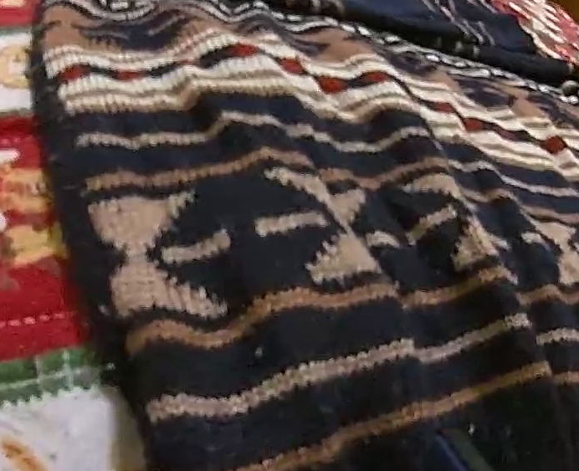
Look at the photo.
- Estimate the distance from the camera to the point at (367, 432). Report lengths in inches.
- 5 in.
- Estimate the distance from the camera to the point at (94, 454).
(A) 4 in (B) 7 in (C) 13 in
- (A) 4 in
- Estimate the distance from the camera to the point at (225, 44).
(A) 4 in (B) 8 in
- (B) 8 in
- Estimate the distance from the camera to the point at (410, 453).
(A) 5 in (B) 2 in
- (A) 5 in
- Estimate the distance from the camera to the point at (326, 233).
(A) 6 in (B) 17 in (C) 30 in (D) 10 in
- (A) 6 in
- Estimate the distance from the camera to the point at (577, 458).
(A) 10 in (B) 6 in
- (B) 6 in
- Give the depth of the point at (26, 304) relative to the camera.
(A) 5 in (B) 2 in
- (A) 5 in
